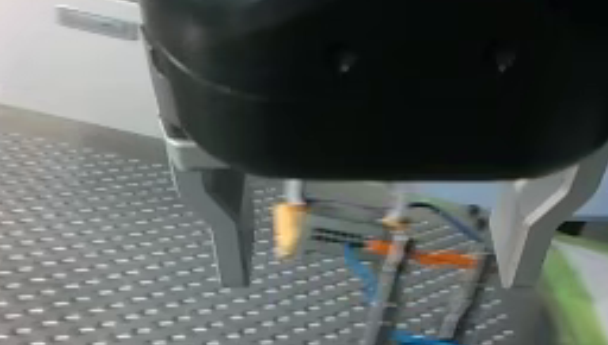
Input: Do you see a thin post anywhere?
Output: yes
Input: Using depth, how far is the surface at [110, 246] from the surface at [319, 289]? Round it.
Output: The straight-line distance between the surface at [110, 246] and the surface at [319, 289] is 0.15 m.
